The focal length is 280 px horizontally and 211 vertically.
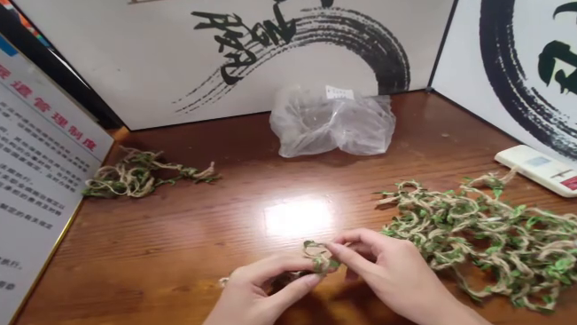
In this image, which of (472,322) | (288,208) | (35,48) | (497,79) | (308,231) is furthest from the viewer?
(35,48)

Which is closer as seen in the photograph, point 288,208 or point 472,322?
point 472,322

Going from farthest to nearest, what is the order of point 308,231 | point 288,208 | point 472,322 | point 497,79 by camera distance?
point 497,79, point 288,208, point 308,231, point 472,322

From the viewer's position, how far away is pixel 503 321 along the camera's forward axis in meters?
0.244

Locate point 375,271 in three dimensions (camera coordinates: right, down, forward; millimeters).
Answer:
(75, 124, 223)

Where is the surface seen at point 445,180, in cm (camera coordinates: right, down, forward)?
(23.6, 3.7, 40.4)

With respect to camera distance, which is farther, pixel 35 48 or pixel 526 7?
pixel 35 48

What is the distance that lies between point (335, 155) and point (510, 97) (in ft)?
1.012

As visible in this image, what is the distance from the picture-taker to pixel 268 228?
37.0 centimetres

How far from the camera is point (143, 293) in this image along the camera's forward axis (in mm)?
320

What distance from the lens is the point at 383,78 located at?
0.630 meters

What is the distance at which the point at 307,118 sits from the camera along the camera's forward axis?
0.525 metres

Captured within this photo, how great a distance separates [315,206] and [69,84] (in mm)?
621

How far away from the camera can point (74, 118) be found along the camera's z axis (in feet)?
1.785

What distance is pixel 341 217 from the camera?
369mm

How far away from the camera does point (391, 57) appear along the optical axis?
1.950 ft

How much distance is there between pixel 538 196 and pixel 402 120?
0.290 m

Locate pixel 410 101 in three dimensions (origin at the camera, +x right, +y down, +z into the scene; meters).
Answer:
(0.273, -0.178, 0.633)

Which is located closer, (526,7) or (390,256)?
(390,256)

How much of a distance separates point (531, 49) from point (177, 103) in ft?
2.019

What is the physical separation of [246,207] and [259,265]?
0.179 meters

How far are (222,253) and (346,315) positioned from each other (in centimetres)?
17.7

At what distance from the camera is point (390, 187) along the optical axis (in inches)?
16.07
